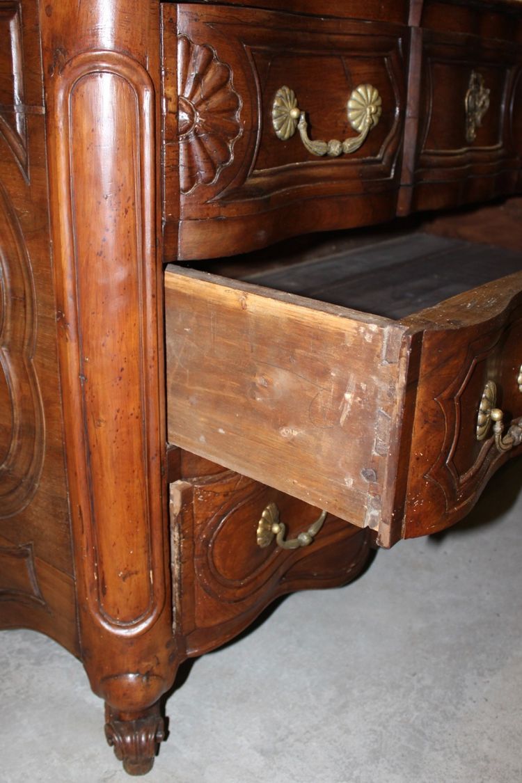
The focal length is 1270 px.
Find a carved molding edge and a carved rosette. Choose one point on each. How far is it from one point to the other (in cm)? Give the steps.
Carved molding edge: at (113, 333), depth ~ 127.3 cm
Carved rosette: at (204, 115), depth ~ 123.6 cm
Offset in the image plane ~ 23.0 cm
Depth offset = 127.3 - 123.6 = 3.7 cm
Straight-line distance = sqrt(offset in the image plane**2 + depth offset**2) = sqrt(23.0**2 + 3.7**2) = 23.3 cm
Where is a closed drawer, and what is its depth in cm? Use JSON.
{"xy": [244, 552], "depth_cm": 148.5}
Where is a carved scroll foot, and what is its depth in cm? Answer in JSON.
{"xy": [134, 737], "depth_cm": 146.2}
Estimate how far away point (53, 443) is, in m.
1.391
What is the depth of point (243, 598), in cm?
151.5
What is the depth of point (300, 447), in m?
1.221
